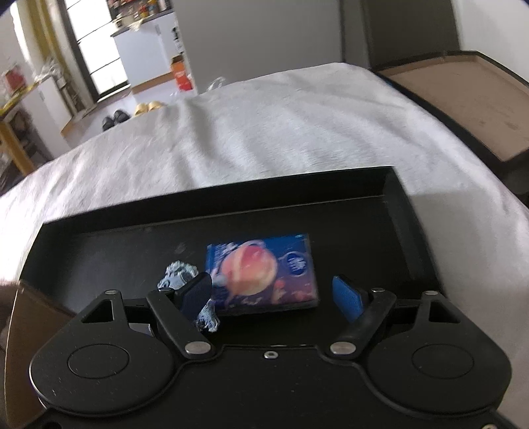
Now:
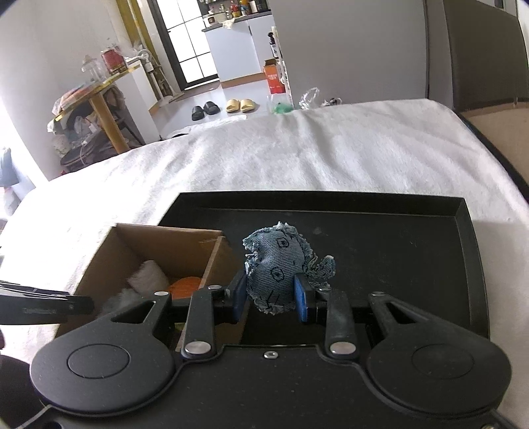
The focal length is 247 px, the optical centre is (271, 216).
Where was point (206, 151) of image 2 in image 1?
[84, 166]
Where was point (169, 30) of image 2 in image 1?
[79, 41]
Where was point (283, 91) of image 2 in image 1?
[191, 87]
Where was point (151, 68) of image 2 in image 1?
[63, 84]
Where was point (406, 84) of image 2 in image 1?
[320, 61]
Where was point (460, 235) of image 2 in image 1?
[394, 220]
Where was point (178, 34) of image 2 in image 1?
[87, 44]
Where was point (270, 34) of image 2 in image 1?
[174, 29]
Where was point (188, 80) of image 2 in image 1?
[101, 91]
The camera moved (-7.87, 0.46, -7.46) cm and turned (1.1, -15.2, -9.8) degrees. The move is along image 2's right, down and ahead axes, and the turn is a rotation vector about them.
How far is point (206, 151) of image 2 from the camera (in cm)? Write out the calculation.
Same point in image 1: (84, 166)
Lens distortion: too large to triangulate
Depth ≈ 49.7 cm
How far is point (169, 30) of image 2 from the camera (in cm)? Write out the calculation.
Same point in image 1: (79, 41)
Lens distortion: too large to triangulate
Depth ≈ 210.4 cm
